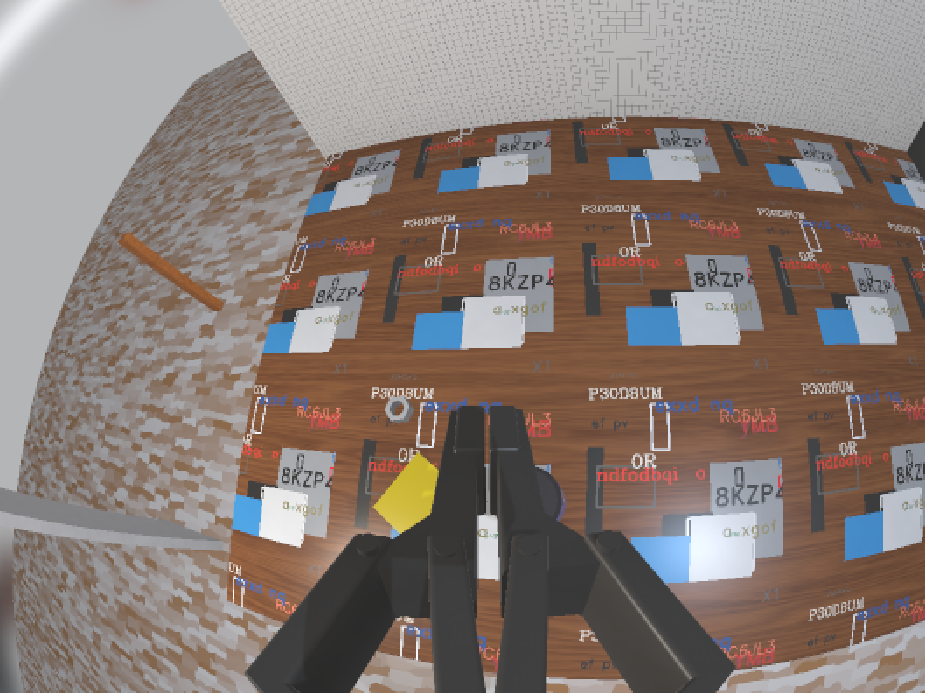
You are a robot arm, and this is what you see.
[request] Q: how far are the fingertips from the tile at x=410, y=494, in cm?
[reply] It's 43.6 centimetres.
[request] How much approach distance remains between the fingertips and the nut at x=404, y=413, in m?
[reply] 0.350 metres more.
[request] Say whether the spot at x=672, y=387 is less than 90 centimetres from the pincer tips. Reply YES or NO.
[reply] YES
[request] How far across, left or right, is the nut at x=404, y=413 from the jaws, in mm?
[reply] Probably 106 millimetres left.
